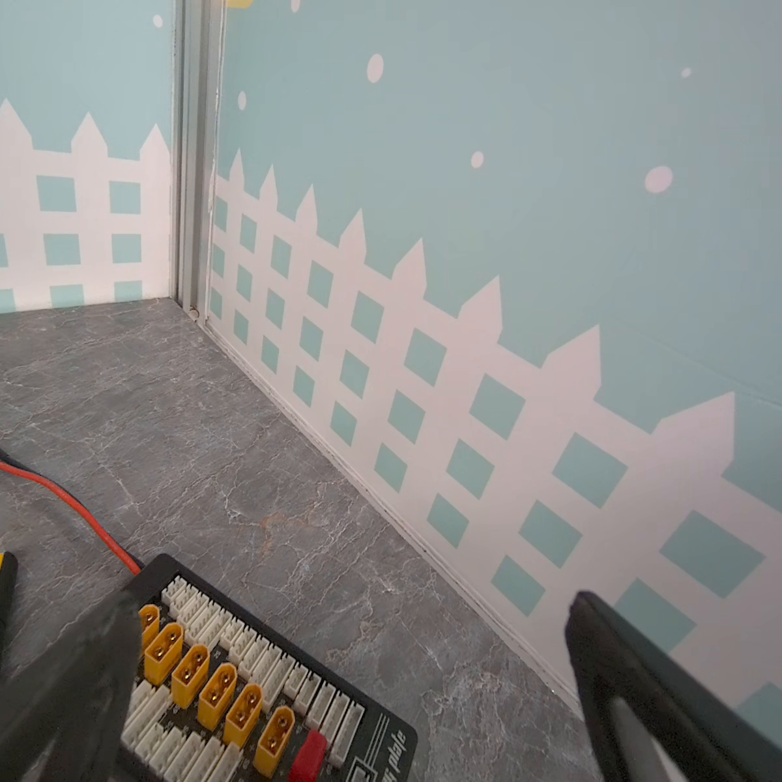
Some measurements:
(1) Which way and how far, on each of its three axes, should the hand travel to reach the connector board at x=254, y=678? Reply in plain English.
Solution: Looks like 0.045 metres to the left, 0.103 metres down and 0.052 metres forward.
